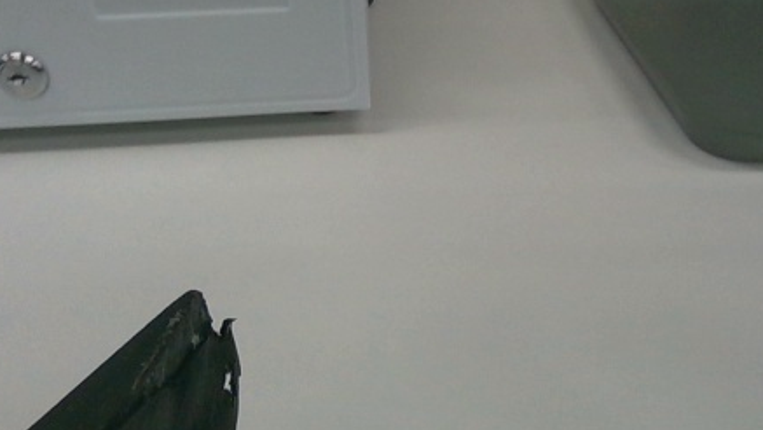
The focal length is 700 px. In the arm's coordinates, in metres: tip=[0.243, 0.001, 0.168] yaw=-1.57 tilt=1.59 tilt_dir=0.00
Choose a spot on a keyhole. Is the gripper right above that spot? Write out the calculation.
Keyhole: pixel (20, 77)
Going straight down, the gripper lands: below the image
Gap right in the image ~ -0.182 m
Gap up in the image ~ 0.196 m
Image right, in the arm's axes = (cos(yaw), sin(yaw)) = (cos(-1.57), sin(-1.57)) = (0.001, -1.000)
Image up, in the arm's axes = (-sin(yaw), cos(yaw)) = (1.000, 0.001)
Move = gap right * image right + gap up * image up = -0.182 * (0.001, -1.000) + 0.196 * (1.000, 0.001) = (0.196, 0.182) m
Goal = tip + move = (0.243, 0.001) + (0.196, 0.182) = (0.439, 0.183) m
Distance to move = sqrt(0.196**2 + 0.182**2) = 0.267 m
Lined up (within 0.02 m)? 0.267 >= 0.02, so no
